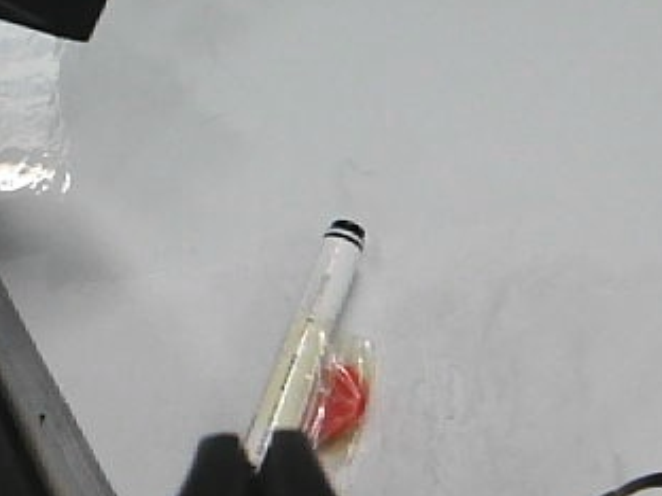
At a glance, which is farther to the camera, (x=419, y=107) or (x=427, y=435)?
(x=419, y=107)

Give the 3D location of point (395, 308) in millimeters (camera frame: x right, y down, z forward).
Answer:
(24, 22, 383)

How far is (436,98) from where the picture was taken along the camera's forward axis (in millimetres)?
439

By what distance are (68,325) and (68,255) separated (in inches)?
1.72

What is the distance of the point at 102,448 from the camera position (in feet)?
1.31

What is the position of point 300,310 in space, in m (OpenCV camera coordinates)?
(-0.012, 0.024, 0.399)

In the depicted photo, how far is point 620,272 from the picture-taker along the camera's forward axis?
355 mm

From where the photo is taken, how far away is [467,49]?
44.9 cm

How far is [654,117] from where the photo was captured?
0.39 metres

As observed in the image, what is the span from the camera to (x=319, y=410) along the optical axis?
368 mm

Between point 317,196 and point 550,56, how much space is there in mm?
110

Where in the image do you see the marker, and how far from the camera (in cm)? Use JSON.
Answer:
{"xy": [317, 310], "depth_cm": 39.6}

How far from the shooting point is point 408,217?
15.99 inches

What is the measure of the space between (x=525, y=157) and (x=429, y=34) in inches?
3.67

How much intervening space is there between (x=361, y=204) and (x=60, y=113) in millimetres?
220

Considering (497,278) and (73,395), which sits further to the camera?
(73,395)

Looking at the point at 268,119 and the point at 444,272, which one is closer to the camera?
the point at 444,272

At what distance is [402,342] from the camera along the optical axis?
373 millimetres
